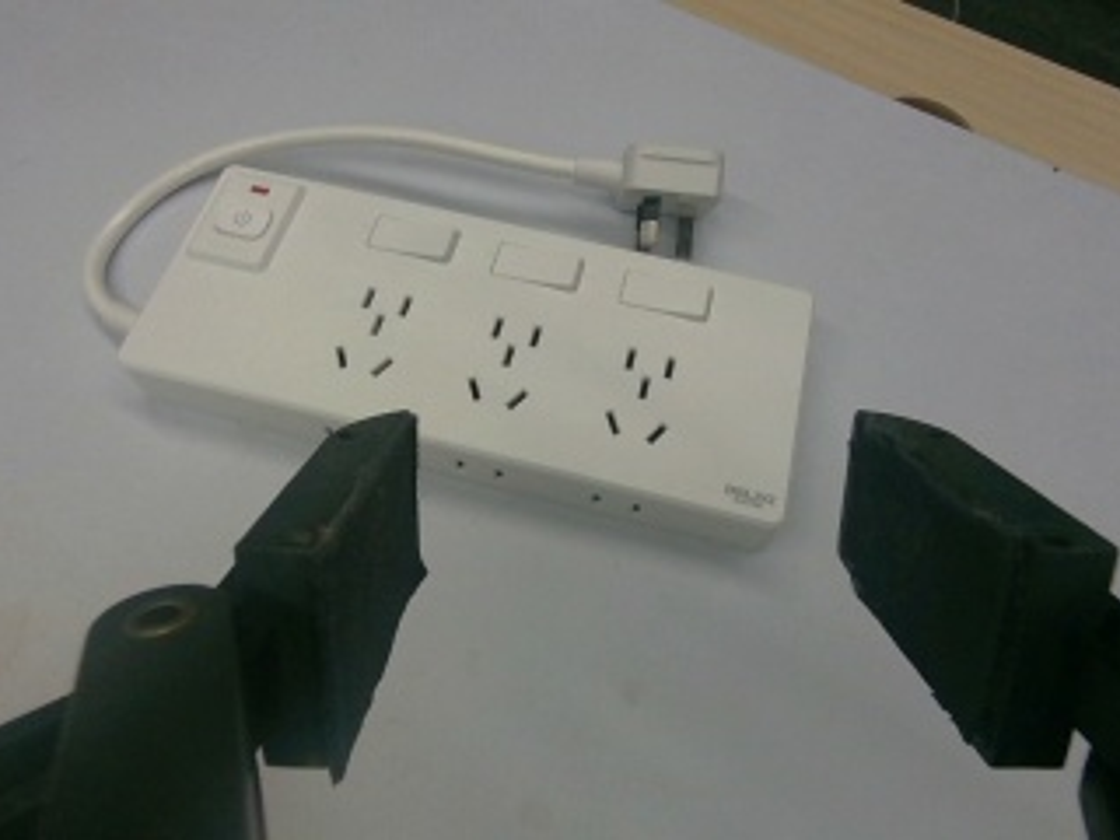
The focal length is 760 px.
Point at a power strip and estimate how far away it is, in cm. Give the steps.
Pixel: (593, 365)
Edge pixels: (168, 273), (797, 425)
Span in pixels = sqrt((797 - 168)^2 + (425 - 273)^2) = 647 px
True span ≈ 21.1 cm
Depth = focal length * true span / span in pixels = 760 * 21.1 / 647 = 24.8 cm
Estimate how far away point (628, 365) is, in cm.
24.1
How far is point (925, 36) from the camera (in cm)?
37.1
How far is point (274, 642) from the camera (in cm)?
7.0
